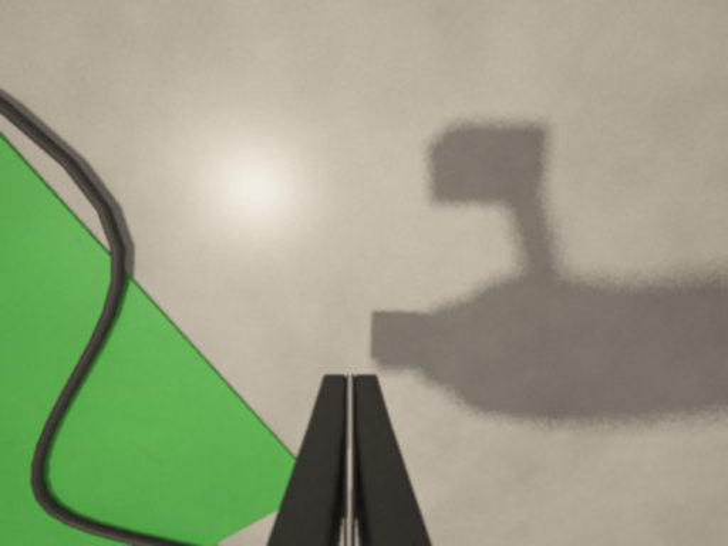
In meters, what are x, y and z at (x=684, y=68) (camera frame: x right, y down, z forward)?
(0.114, -0.072, 0.113)

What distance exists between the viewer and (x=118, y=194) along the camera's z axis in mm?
121

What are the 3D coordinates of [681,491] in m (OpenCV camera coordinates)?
(0.166, 0.114, 0.167)

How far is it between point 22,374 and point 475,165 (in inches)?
8.22

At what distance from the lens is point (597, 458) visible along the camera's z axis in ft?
0.52

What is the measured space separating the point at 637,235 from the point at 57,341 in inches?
9.59

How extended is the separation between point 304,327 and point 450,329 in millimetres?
63

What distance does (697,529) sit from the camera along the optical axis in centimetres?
17.4

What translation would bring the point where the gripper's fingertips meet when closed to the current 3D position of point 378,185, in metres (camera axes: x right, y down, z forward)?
(0.010, -0.072, 0.029)

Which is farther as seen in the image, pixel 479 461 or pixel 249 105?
pixel 479 461

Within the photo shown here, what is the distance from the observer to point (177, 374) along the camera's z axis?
140 mm

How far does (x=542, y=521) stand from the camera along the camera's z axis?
17.0 centimetres

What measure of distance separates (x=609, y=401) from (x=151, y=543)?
0.773 feet

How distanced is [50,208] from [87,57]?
2.18 inches

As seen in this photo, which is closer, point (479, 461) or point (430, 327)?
point (430, 327)

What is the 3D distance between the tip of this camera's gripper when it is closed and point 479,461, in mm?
105

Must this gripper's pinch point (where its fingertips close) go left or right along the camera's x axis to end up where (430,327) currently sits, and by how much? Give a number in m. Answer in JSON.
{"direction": "right", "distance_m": 0.033}

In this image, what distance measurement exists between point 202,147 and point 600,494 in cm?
24.8

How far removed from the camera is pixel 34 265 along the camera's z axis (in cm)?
12.5

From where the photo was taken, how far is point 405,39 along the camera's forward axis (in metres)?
0.11

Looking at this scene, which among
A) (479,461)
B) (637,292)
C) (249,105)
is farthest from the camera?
(479,461)

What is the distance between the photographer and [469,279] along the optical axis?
133mm

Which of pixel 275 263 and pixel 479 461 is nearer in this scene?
pixel 275 263

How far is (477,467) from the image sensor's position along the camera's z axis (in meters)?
0.16

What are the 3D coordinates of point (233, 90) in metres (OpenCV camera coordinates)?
(-0.046, -0.064, 0.112)

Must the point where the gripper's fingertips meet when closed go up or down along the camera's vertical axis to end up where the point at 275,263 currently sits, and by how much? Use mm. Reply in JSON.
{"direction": "up", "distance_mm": 43}

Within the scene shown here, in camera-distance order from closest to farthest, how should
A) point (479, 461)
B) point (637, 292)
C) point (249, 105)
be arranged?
point (249, 105) < point (637, 292) < point (479, 461)
